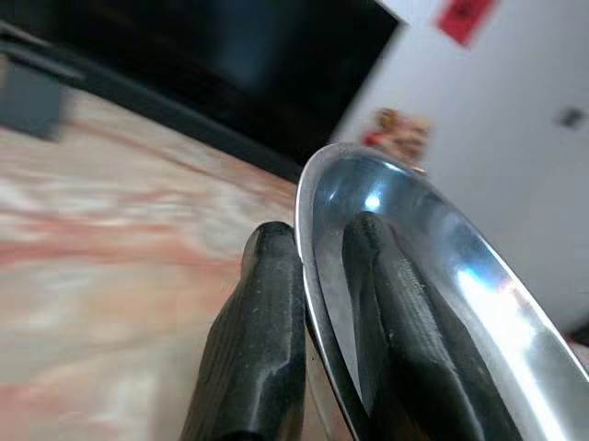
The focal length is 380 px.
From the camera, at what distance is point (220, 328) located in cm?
6.3

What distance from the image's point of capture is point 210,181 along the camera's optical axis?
0.51 meters

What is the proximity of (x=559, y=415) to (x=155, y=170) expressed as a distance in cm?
43.3

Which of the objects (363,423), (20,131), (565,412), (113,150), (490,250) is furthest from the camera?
(113,150)

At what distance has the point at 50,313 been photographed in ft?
0.68

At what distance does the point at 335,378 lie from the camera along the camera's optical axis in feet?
0.23

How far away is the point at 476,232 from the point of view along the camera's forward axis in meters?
0.22

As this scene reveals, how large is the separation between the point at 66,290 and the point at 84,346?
1.84 inches

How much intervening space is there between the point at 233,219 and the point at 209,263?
11.7cm

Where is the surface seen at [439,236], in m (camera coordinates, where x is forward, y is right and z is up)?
(0.219, 0.083, -0.009)

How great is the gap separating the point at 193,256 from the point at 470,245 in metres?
0.22

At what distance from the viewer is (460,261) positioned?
22.2 centimetres

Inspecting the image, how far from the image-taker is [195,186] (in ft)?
1.54

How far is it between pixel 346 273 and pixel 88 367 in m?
0.16

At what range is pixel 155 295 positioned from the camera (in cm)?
26.5

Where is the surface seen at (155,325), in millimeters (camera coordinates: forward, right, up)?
(240, -91, -68)

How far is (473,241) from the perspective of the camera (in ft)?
0.73

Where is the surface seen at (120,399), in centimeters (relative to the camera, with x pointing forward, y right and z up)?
(18.1, -8.7, -8.7)

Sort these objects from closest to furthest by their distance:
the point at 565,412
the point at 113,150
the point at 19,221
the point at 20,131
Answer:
the point at 565,412, the point at 19,221, the point at 20,131, the point at 113,150

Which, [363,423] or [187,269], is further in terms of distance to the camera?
[187,269]

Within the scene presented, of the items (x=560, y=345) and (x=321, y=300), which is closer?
(x=321, y=300)

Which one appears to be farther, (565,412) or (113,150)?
(113,150)

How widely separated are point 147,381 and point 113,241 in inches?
5.28
